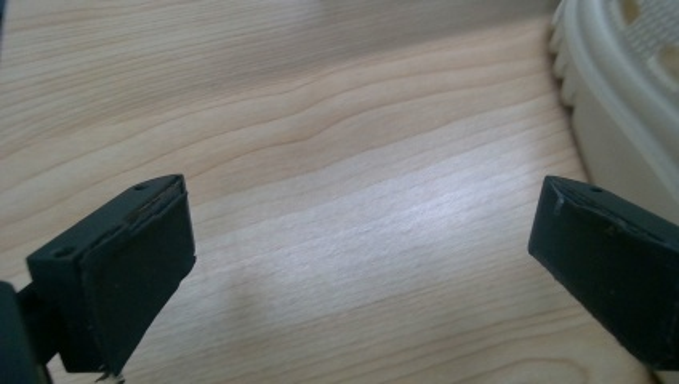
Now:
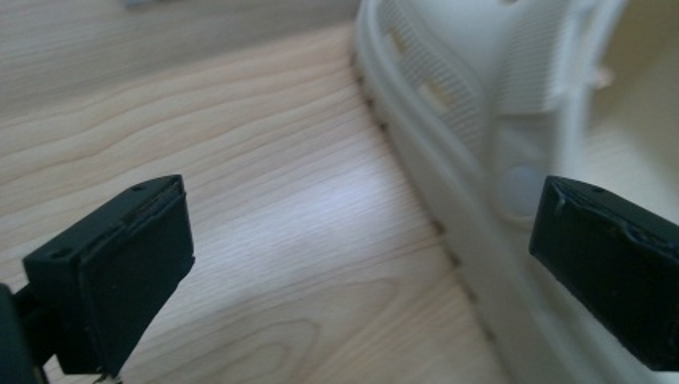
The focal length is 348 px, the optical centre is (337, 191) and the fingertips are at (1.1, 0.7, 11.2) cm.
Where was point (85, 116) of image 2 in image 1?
[294, 98]
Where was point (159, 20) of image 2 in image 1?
[357, 4]
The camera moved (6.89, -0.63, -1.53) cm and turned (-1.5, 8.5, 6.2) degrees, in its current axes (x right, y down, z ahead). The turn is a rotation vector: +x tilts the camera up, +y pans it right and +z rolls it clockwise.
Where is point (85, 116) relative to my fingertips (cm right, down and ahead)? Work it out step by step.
In image 1: (294, 98)
Lens distortion: small
With the camera's turn undone = (294, 98) rotated by (1.5, -8.5, -6.2) degrees = (229, 93)
Shift in x = 229 - 85 = 144 px
Pixels from centre = 229 - 337 = -108 px
Depth = (focal length × move right - pixels from centre × move ahead) / shift = (348 × 6.89 - (-108) × (-1.53)) / 144 = (2397.72 - 165.24) / 144 = 2232.48 / 144 = 15.5 cm
Right of the camera = (x - centre x) × depth / focal length = (85 - 337) × 15.5 / 348 = -11.2 cm
Down from the camera = (y - centre y) × depth / focal length = (116 - 191) × 15.5 / 348 = -3.3 cm
Offset = (right, down, depth) - fingertips = (-11.2, -3.3, 15.5) - (1.1, 0.7, 11.2) = (-12.3, -4.0, 4.3) cm
If I closed now, would that point be between the fingertips? no
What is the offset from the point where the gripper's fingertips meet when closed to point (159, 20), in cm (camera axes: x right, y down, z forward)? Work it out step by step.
In image 1: (357, 4)
Lens distortion: small
With the camera's turn undone = (357, 4) rotated by (1.5, -8.5, -6.2) degrees = (284, -8)
Shift in x = 284 - 159 = 125 px
Pixels from centre = 284 - 337 = -53 px
Depth = (focal length × move right - pixels from centre × move ahead) / shift = (348 × 6.89 - (-53) × (-1.53)) / 125 = (2397.72 - 81.09) / 125 = 2316.63 / 125 = 18.5 cm
Right of the camera ≈ -9.6 cm
Down from the camera ≈ -9.2 cm
Offset = (right, down, depth) - fingertips = (-9.6, -9.2, 18.5) - (1.1, 0.7, 11.2) = (-10.7, -9.9, 7.3) cm
If I closed now, would that point be between the fingertips? no
